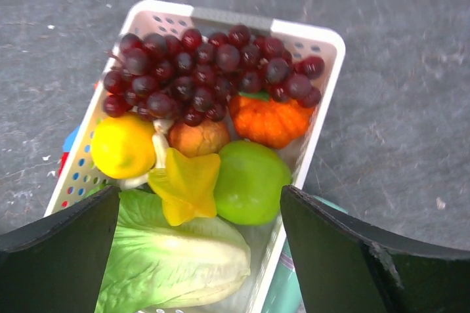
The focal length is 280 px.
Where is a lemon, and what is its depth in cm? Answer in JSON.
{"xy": [123, 151], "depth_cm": 24.3}
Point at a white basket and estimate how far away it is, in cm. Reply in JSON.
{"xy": [157, 16], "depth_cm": 29.2}
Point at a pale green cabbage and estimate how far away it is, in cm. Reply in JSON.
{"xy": [179, 266], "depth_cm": 22.5}
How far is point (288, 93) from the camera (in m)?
0.231
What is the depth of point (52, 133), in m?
0.386
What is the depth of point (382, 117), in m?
0.291
